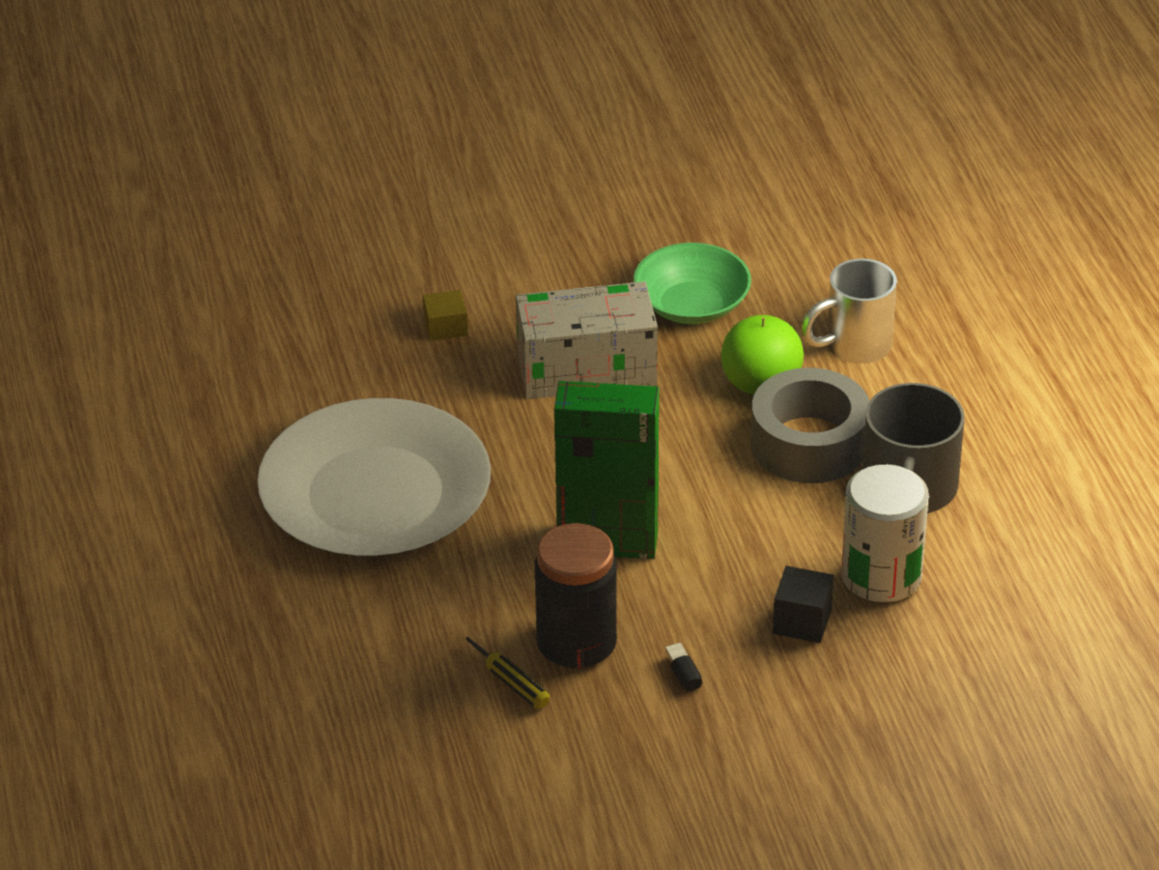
Query: Estimate depth: the box seen at (x=608, y=462). Report lengths in meters. Round it.
Result: 2.9 m
Query: Can you estimate how far the box seen at (x=608, y=462) is from the mug seen at (x=857, y=312)? Report lengths in meters. Round it.
Result: 0.4 m
Query: Distance of the mug seen at (x=857, y=312) from the lens? Report lengths in meters. Round it.
Result: 3.2 m
